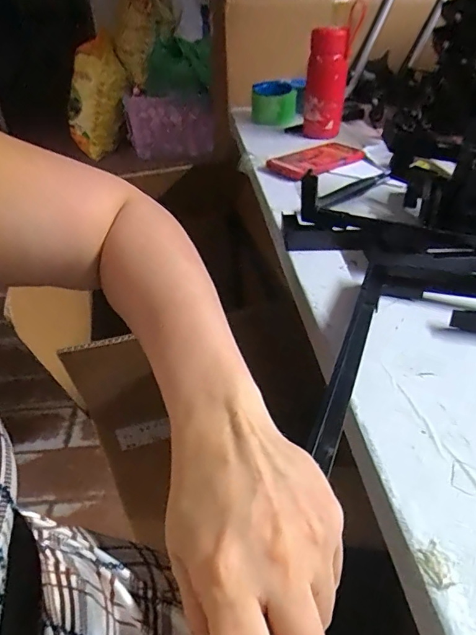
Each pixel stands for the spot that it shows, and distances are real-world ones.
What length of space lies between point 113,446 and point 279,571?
0.649 meters

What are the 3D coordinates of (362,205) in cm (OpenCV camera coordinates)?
(17.7, -15.9, 64.3)

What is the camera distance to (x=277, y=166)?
740 mm

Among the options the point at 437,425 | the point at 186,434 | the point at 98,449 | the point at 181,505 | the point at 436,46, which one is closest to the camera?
the point at 181,505

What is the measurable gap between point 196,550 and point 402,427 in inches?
7.50

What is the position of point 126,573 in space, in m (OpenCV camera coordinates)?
(-0.100, 0.231, 0.408)

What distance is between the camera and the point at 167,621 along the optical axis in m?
0.401

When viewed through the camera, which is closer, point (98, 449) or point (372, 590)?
point (372, 590)

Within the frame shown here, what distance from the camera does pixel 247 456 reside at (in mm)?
217

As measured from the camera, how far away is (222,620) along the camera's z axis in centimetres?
17.1

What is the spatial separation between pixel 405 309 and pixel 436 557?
23.9cm

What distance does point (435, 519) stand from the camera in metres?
0.267

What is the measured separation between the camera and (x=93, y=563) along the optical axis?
394 mm

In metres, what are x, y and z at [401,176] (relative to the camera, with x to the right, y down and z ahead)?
(0.231, -0.198, 0.637)

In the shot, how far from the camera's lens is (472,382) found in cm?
35.7

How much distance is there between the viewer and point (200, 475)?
0.697 ft

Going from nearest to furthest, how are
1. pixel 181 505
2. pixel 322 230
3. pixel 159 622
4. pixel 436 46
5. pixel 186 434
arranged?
pixel 181 505, pixel 186 434, pixel 159 622, pixel 322 230, pixel 436 46

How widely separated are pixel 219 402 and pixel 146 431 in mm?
529

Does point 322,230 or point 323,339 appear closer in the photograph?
point 323,339

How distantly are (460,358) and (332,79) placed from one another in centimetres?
66.2

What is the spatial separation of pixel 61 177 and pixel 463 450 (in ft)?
1.106

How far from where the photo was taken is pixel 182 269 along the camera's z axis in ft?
1.029

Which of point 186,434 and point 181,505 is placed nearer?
point 181,505
